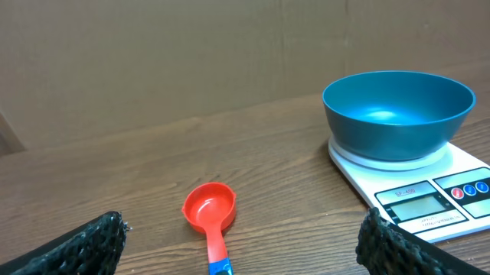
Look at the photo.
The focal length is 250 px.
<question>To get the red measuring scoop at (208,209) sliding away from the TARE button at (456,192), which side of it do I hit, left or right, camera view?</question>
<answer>Right</answer>
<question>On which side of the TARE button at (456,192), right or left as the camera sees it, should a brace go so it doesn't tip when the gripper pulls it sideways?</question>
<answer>Left</answer>
